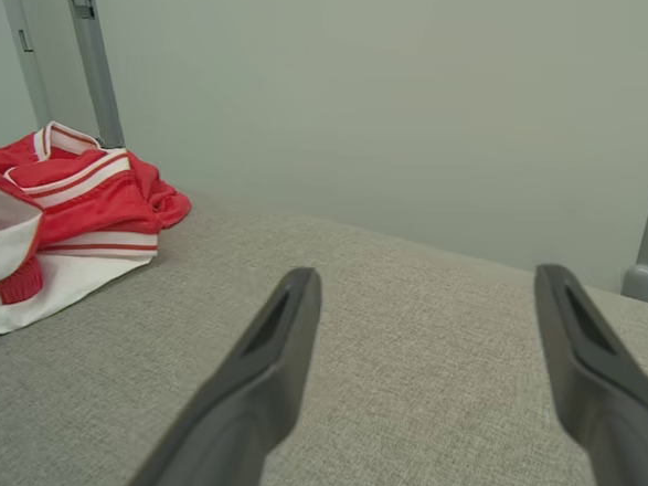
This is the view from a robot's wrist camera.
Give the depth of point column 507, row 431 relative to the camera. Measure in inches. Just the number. 10.0
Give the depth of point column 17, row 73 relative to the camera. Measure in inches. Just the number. 35.1
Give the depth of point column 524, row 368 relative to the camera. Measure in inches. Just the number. 11.6
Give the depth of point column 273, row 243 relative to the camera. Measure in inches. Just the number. 17.7
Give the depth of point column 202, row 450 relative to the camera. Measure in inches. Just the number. 2.9
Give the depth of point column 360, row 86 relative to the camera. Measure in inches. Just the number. 28.8
